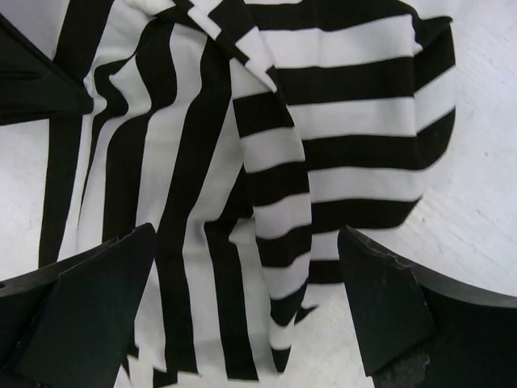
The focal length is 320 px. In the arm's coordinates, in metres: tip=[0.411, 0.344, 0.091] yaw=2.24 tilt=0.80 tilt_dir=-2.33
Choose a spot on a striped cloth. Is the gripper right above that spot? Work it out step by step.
Striped cloth: pixel (254, 127)
Where the gripper would land: (253, 224)
Offset right in the image ≈ 0.000 m
Offset up in the image ≈ 0.052 m
Image right, in the arm's axes = (cos(yaw), sin(yaw)) = (cos(2.24), sin(2.24)) = (-0.620, 0.784)
Image up, in the arm's axes = (-sin(yaw), cos(yaw)) = (-0.784, -0.620)
Move = offset right · image right + offset up · image up = 0.000 · (-0.620, 0.784) + 0.052 · (-0.784, -0.620) = (-0.041, -0.032) m
Goal = tip + move = (0.411, 0.344) + (-0.041, -0.032) = (0.370, 0.312) m
Distance to move = √((-0.041)² + (-0.032)²) = 0.052 m
Lined up (within 0.02 m)? 0.052 ≥ 0.02, so no
